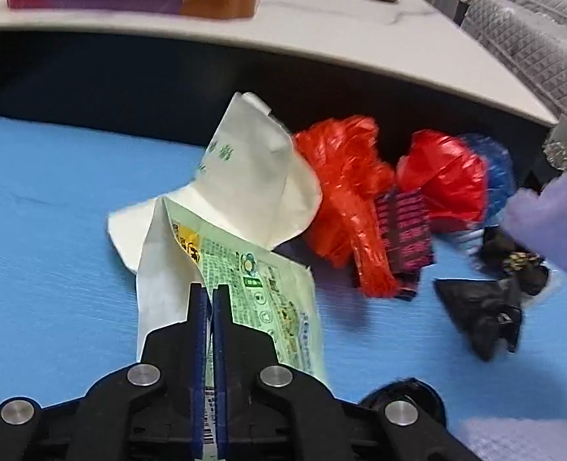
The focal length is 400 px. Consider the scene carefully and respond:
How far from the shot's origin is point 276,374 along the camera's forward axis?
8.2cm

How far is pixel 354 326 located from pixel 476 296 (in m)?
0.090

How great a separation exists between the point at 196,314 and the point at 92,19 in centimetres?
27.8

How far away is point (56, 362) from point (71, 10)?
11.31 inches

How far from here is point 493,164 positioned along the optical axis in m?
0.304

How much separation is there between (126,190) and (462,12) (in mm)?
1688

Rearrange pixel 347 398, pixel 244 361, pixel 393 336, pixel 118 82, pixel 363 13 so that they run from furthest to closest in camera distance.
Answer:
pixel 363 13 → pixel 118 82 → pixel 393 336 → pixel 347 398 → pixel 244 361

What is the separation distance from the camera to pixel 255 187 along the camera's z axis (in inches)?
9.70

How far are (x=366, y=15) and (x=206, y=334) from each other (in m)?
0.425

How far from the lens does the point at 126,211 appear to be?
24.3 centimetres

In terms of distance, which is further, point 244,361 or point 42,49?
point 42,49

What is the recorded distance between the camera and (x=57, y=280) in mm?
212

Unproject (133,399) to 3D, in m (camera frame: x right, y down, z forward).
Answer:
(-0.028, 0.034, 0.070)

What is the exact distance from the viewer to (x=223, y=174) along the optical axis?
10.16 inches

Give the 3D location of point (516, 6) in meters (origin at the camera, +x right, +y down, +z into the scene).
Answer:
(0.930, -0.794, 1.172)

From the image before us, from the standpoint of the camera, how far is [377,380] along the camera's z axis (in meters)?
0.216

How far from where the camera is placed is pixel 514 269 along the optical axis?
0.279 metres

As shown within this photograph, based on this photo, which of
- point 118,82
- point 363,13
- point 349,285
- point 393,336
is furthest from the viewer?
point 363,13

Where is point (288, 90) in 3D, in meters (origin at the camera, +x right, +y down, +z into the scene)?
(0.006, -0.106, 0.295)

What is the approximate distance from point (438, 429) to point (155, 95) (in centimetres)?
30.4

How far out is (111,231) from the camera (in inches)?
9.06

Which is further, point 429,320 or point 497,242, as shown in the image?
point 497,242

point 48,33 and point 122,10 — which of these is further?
point 122,10
